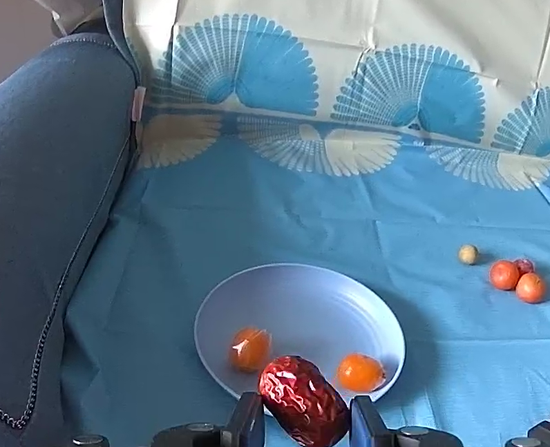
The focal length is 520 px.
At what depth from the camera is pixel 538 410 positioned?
0.430 meters

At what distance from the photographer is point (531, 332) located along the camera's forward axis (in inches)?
20.46

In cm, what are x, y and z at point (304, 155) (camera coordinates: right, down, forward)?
(4.5, -10.7, 80.2)

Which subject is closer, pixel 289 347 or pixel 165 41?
pixel 289 347

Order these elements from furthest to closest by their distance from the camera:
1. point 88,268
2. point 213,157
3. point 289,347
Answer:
point 213,157, point 88,268, point 289,347

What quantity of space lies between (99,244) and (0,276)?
22.2 cm

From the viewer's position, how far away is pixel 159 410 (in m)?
0.399

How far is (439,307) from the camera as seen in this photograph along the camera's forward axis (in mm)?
548

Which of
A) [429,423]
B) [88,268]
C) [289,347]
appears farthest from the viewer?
[88,268]

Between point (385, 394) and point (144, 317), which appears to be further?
point (144, 317)

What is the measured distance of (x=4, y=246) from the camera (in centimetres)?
38.4

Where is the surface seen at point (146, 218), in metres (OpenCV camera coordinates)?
(-0.162, -0.008, 0.639)

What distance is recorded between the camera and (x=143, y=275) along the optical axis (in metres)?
0.549

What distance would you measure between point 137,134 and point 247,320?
16.35 inches

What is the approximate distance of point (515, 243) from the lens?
0.658 m

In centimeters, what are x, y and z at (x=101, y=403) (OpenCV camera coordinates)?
(-14.5, 14.5, 39.0)

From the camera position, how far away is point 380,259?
611 mm

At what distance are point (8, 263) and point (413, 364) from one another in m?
0.380

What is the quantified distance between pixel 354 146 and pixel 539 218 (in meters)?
0.315

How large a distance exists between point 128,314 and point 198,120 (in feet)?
1.363

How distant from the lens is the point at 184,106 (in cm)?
80.8

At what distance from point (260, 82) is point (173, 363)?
0.501 metres

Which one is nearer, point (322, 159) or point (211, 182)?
point (211, 182)
